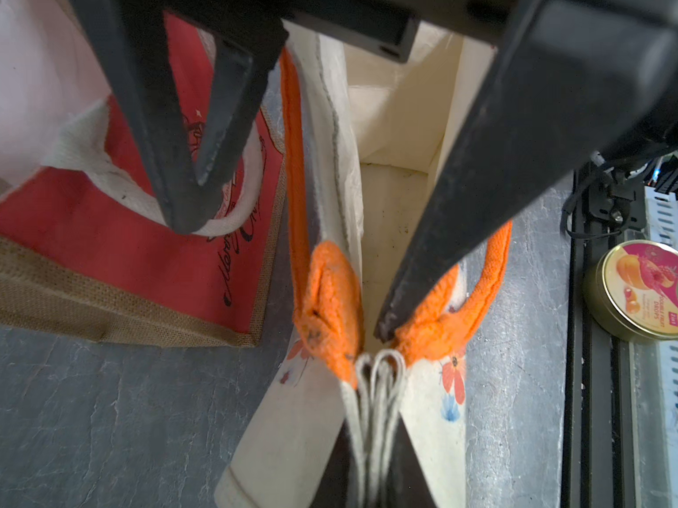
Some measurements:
The side-to-side move that centers the gripper on the canvas bag at (66, 264) is 14.6 centimeters left.
For the fingertips to be even with the canvas bag at (66, 264), the arm must advance 6.1 centimeters.
In the gripper's camera frame, the direction toward the canvas bag at (66, 264) is up.
